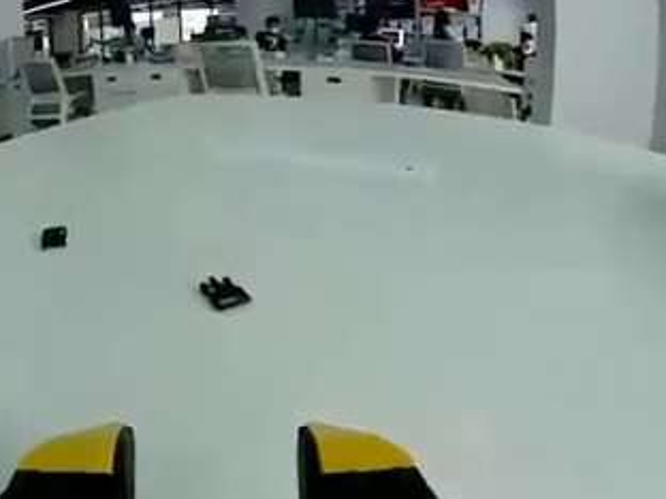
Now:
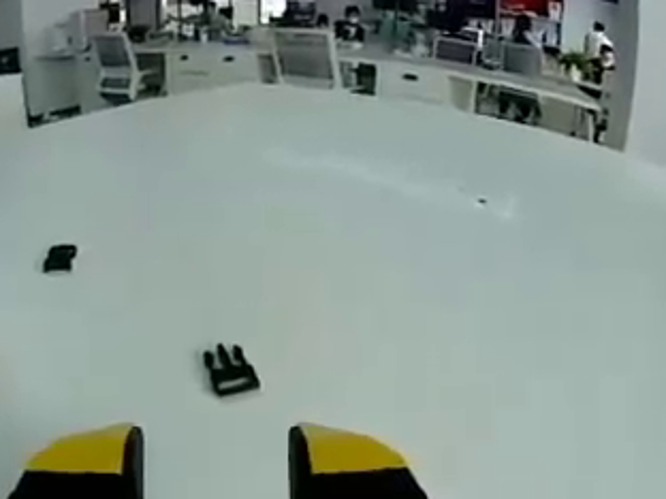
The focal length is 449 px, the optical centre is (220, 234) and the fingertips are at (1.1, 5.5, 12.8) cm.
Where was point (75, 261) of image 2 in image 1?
[68, 238]
